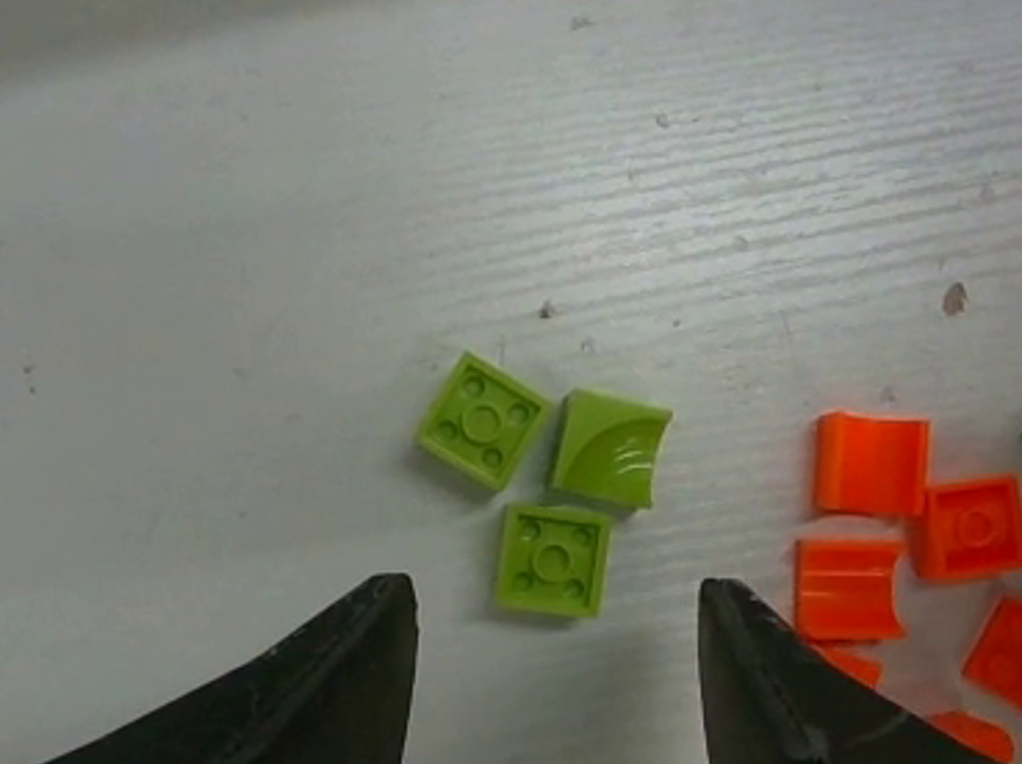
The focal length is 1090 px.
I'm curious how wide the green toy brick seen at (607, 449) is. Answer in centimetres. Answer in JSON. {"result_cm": 1.6}
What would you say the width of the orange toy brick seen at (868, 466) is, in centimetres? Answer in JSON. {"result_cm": 1.8}
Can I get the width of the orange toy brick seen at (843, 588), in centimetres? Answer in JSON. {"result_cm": 1.6}
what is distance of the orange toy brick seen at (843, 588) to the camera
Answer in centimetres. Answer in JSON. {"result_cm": 17.9}
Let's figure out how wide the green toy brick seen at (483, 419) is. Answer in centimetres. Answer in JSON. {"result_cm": 1.6}
